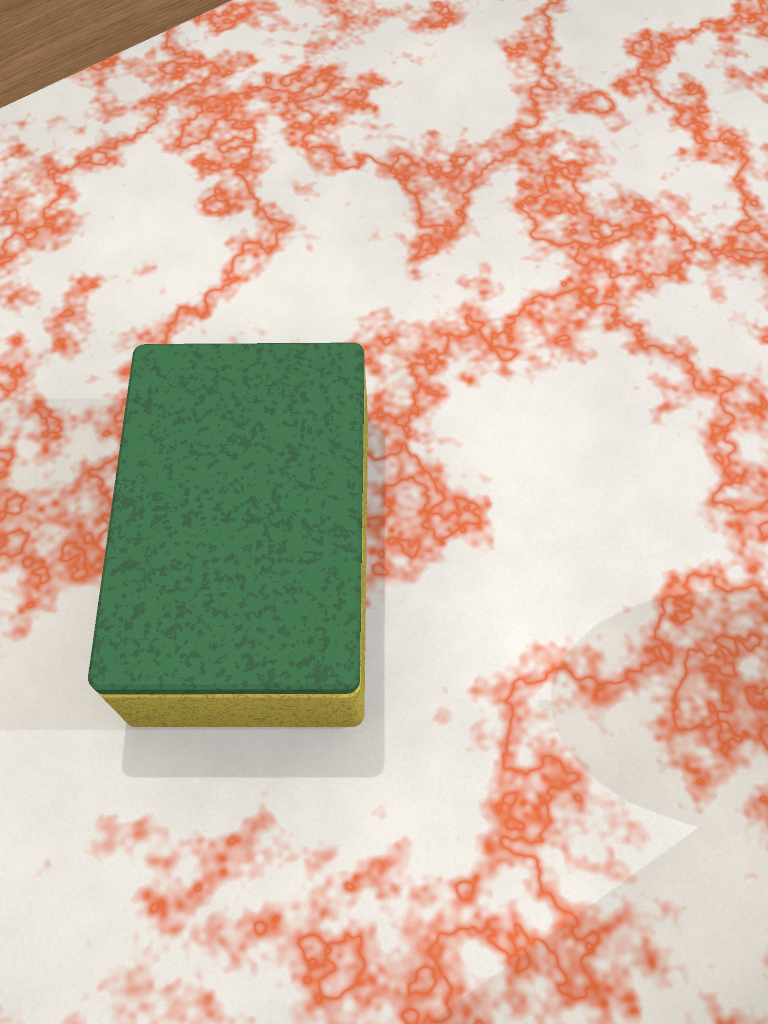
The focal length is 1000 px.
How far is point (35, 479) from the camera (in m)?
0.31
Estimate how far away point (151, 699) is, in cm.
24.9
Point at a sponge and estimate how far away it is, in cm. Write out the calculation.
Position in the image: (238, 539)
Endpoints: (226, 726), (230, 343)
Size in the image = √((230 − 226)² + (726 − 343)²) = 383 px
Physical size ≈ 10.7 cm
Depth = focal length × physical size ÷ size in the image = 1000 × 10.7 ÷ 383 = 27.9 cm
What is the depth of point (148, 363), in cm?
28.3
